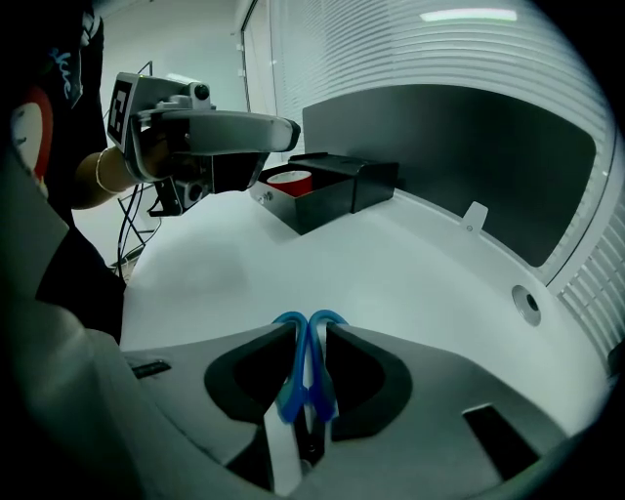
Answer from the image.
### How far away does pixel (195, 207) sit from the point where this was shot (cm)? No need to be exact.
36 cm

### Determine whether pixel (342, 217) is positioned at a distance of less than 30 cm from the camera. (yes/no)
yes

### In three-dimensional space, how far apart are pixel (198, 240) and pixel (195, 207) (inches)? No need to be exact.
9 in

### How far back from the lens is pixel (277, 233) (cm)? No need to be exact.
22 cm

